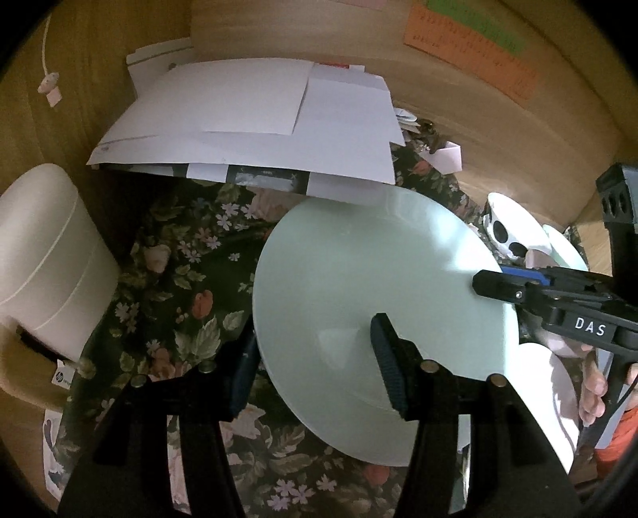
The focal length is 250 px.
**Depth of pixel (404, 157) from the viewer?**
About 0.187 metres

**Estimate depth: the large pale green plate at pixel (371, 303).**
About 0.142 metres

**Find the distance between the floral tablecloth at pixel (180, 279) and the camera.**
About 0.179 metres

